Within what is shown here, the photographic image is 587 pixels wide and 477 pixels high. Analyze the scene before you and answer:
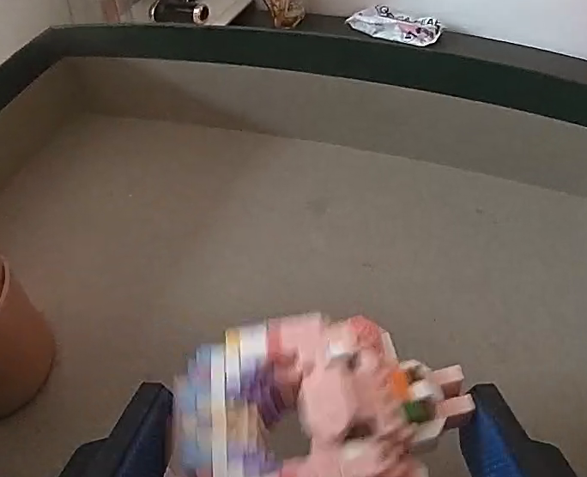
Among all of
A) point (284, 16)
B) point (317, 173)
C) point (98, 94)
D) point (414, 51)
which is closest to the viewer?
point (414, 51)

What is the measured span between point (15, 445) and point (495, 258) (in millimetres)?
186

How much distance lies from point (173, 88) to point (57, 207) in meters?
0.080

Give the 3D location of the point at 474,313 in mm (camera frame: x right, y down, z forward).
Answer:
(63, 26, 178)

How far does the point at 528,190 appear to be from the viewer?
22.1 centimetres

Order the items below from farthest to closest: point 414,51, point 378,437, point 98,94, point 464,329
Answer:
point 98,94
point 414,51
point 464,329
point 378,437

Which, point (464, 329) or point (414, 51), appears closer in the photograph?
point (464, 329)

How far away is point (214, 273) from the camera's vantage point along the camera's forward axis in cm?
19.5

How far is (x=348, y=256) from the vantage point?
19.8 centimetres

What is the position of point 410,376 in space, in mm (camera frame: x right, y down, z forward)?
(25, 30, 110)

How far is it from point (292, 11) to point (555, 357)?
104.3 centimetres

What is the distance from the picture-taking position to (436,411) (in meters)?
0.105

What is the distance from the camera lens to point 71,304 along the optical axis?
186mm

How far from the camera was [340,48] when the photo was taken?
0.211m

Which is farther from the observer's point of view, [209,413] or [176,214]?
[176,214]

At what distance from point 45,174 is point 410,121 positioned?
17.6cm

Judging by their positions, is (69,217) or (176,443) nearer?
(176,443)

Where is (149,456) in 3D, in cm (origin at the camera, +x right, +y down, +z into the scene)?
(-2.9, 4.3, 9.6)

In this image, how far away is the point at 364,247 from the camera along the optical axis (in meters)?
0.201

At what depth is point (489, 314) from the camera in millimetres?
177

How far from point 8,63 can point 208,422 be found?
8.28 inches

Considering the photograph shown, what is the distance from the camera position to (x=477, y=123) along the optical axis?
8.38 inches

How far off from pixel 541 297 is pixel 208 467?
14.1cm
